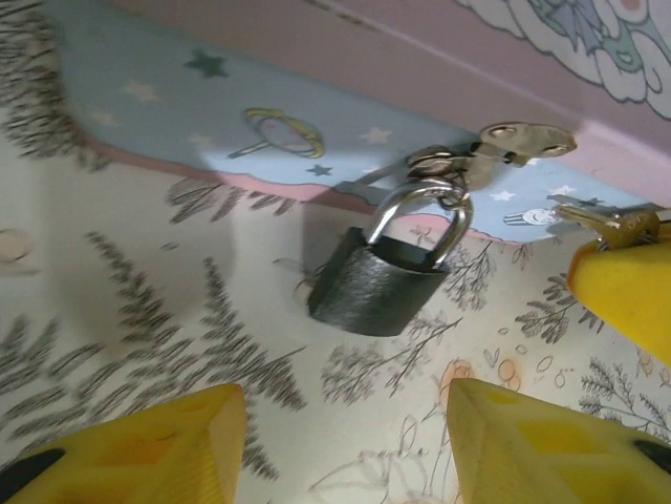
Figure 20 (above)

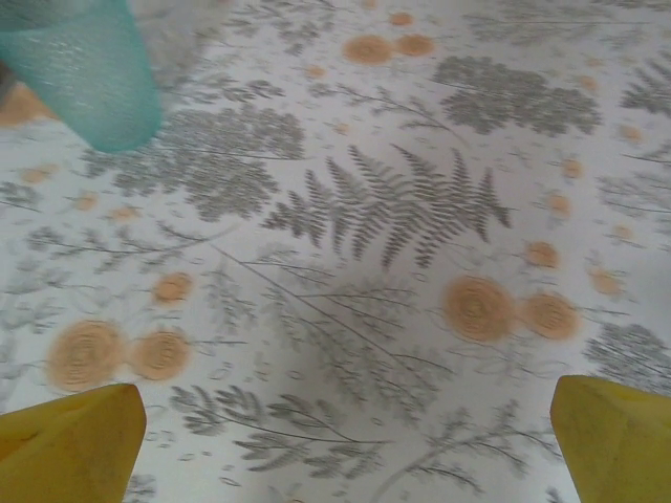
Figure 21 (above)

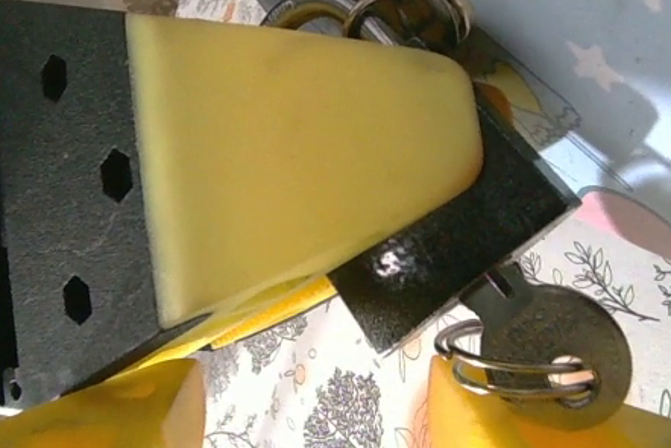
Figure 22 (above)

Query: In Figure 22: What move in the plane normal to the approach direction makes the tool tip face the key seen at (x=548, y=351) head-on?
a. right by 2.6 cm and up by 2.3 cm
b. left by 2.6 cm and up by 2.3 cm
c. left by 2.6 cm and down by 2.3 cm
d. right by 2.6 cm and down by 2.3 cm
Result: a
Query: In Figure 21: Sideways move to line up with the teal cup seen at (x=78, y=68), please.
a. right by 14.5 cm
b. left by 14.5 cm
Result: b
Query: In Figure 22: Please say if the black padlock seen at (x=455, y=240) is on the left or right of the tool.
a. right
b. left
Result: a
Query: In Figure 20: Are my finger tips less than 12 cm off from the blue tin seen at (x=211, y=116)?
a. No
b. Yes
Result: b
